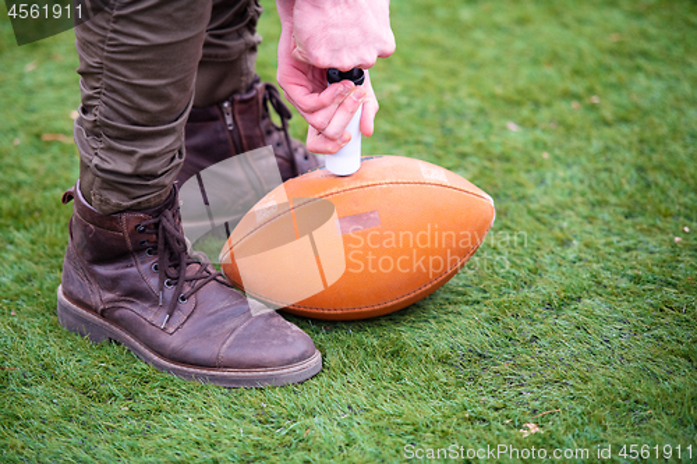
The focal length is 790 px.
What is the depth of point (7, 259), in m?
0.934
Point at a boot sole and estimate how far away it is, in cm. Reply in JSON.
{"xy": [186, 372], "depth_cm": 77.9}
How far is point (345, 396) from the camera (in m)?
0.755
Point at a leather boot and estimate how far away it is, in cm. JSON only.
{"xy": [172, 301], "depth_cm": 78.7}
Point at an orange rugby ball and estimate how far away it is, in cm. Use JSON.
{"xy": [357, 240], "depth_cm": 78.9}
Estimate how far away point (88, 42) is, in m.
0.689
